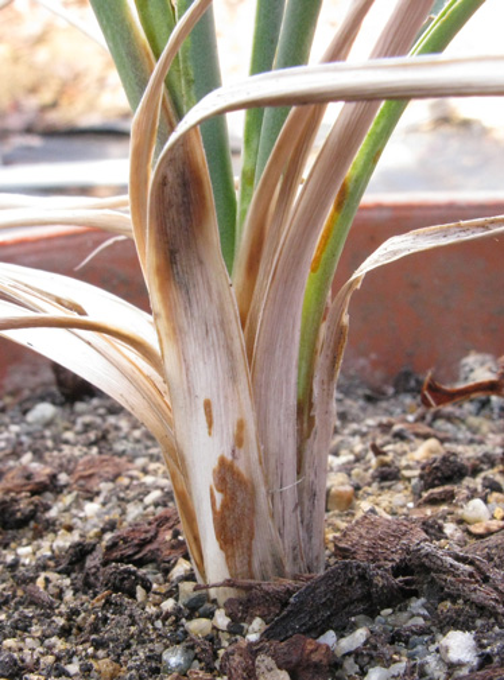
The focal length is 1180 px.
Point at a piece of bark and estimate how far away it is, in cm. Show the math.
Pixel: (336, 599)
Edge pixels: (263, 633), (391, 576)
Span in pixels = sqrt((391 - 263)^2 + (633 - 576)^2) = 140 px
True span ≈ 2.6 cm
Distance from the camera = focal length * true span / span in pixels = 1180 * 2.6 / 140 = 21.9 cm
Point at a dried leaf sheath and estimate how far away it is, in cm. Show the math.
Pixel: (208, 369)
Edge pixels: (171, 151), (244, 575)
Span in pixels = sqrt((244 - 171)^2 + (575 - 151)^2) = 430 px
True span ≈ 7.7 cm
Distance from the camera = focal length * true span / span in pixels = 1180 * 7.7 / 430 = 21.1 cm
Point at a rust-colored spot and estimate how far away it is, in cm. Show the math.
Pixel: (233, 516)
Edge pixels: (224, 455), (241, 578)
Span in pixels = sqrt((241 - 224)^2 + (578 - 455)^2) = 124 px
True span ≈ 2.3 cm
Distance from the camera = focal length * true span / span in pixels = 1180 * 2.3 / 124 = 21.9 cm
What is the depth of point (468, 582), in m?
0.225
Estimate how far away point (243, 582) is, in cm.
22.1
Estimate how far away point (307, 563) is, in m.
0.234
